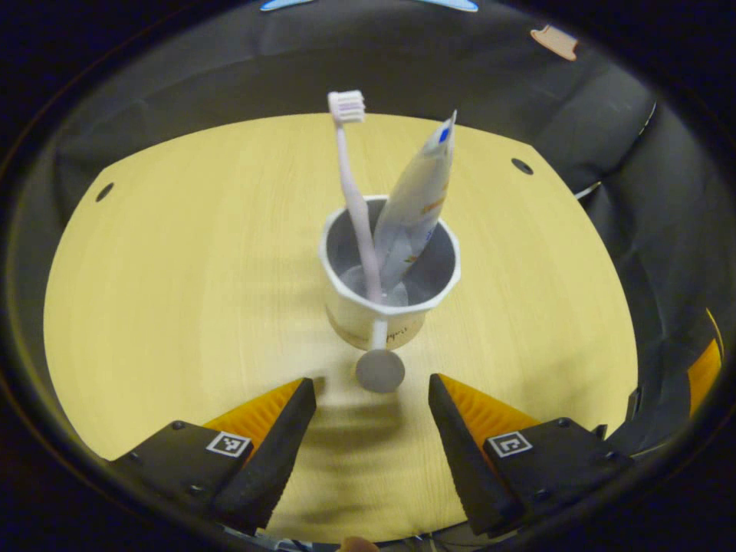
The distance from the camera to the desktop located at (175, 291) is 222 millimetres.
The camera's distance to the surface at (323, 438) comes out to 181 millimetres.
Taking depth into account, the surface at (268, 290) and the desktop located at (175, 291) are 123 millimetres apart.
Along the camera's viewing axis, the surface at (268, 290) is 241 millimetres out.
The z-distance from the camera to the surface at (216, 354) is 203 millimetres.
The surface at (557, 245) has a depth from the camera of 335 millimetres.
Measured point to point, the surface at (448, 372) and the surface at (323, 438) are 148 millimetres apart.
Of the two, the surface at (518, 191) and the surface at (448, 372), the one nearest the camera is the surface at (448, 372).
